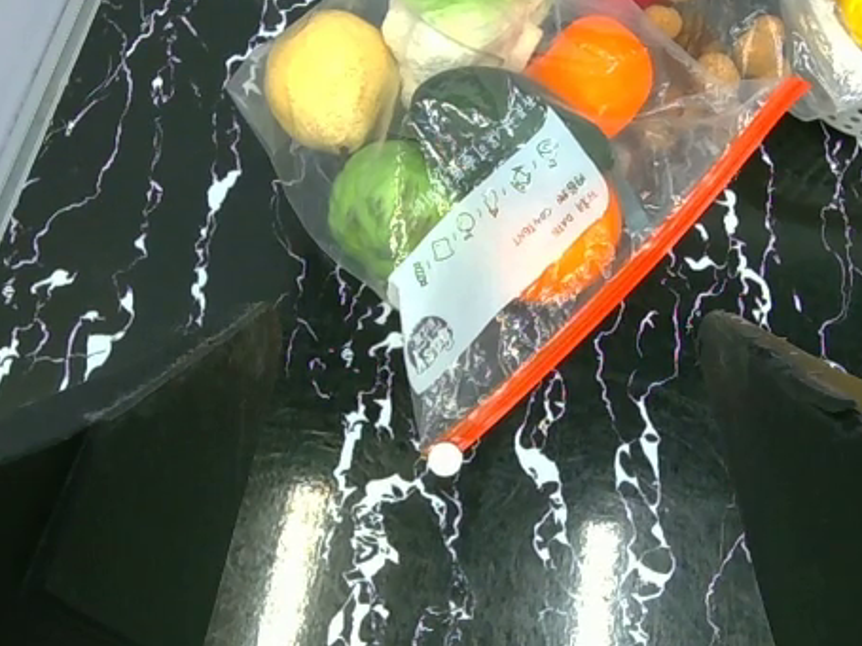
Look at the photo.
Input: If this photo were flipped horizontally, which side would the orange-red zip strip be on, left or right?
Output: left
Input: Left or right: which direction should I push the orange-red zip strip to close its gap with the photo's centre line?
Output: left
